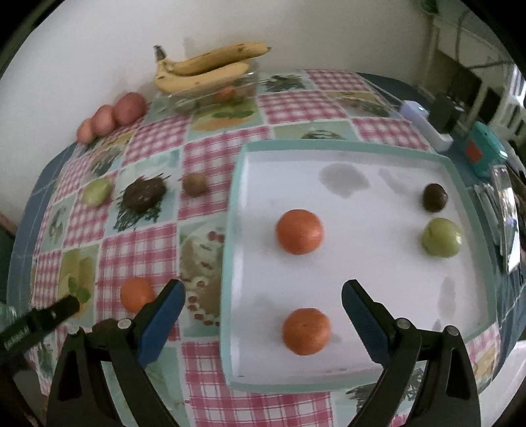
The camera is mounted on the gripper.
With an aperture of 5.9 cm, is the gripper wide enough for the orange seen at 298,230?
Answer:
Yes.
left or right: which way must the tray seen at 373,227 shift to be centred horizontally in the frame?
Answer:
left
